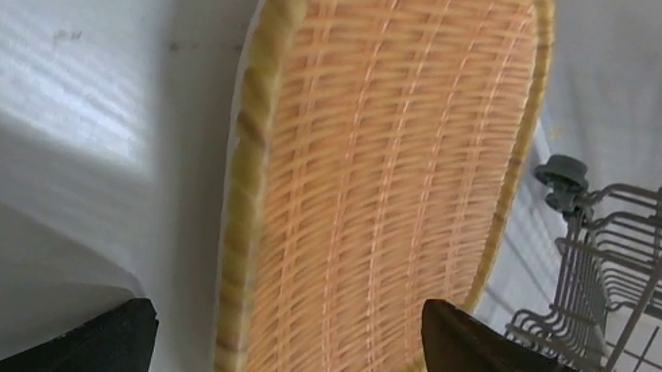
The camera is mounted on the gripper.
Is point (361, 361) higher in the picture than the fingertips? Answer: No.
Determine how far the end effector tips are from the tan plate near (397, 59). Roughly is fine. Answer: About 10 centimetres.
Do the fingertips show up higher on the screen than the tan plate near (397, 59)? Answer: No.
